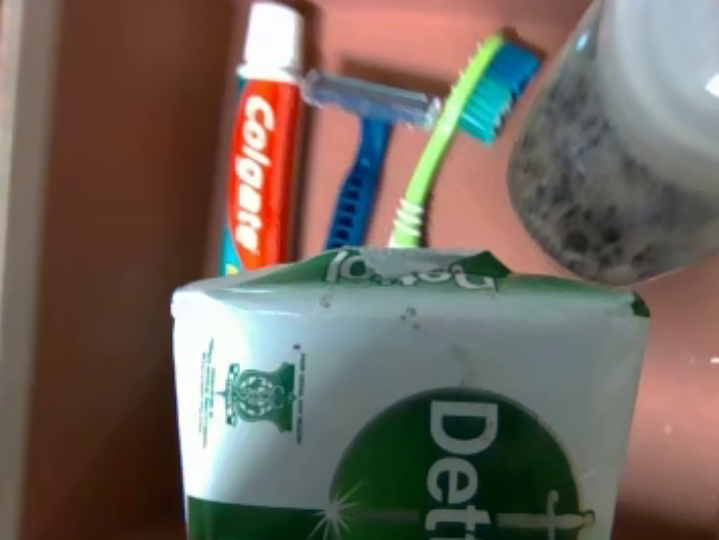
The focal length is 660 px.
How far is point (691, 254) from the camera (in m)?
0.111
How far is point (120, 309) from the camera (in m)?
0.196
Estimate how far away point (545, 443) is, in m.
0.070
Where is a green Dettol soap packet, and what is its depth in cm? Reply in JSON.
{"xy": [409, 378], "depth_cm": 7.0}
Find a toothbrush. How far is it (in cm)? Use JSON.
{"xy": [504, 65], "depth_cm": 19.4}
